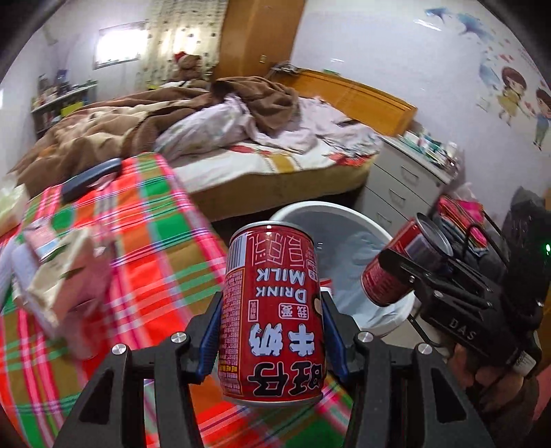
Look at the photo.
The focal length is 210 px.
need width of the red milk drink can
Give it in cm. Answer: 4.5
How far is the red milk drink can at x=274, y=309 located from the plaid-covered table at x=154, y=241? Give it in cm. Answer: 21.9
Which is closer to where the photo was taken from, the red milk drink can or the bin? Answer: red milk drink can
